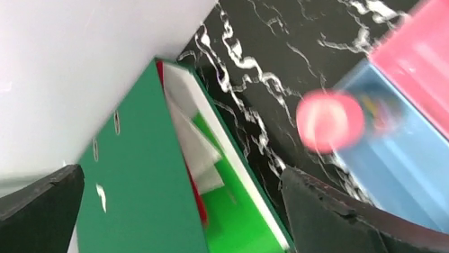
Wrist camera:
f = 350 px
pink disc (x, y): (329, 121)
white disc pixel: can't see any white disc
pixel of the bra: not in this picture
